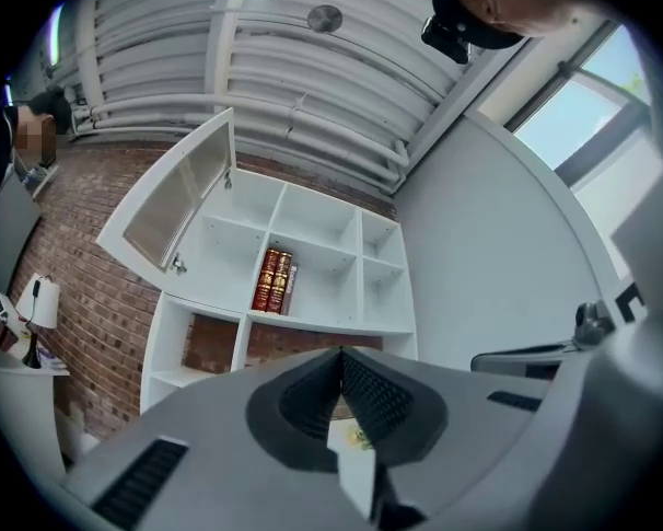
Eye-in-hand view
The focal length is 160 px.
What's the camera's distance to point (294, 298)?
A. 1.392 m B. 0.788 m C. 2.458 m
B. 0.788 m
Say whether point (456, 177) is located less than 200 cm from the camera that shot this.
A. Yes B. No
A. Yes
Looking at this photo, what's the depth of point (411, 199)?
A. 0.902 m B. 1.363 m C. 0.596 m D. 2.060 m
B. 1.363 m
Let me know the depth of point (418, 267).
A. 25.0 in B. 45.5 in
B. 45.5 in
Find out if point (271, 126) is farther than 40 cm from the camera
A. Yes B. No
A. Yes
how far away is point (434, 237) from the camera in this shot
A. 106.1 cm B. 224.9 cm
A. 106.1 cm
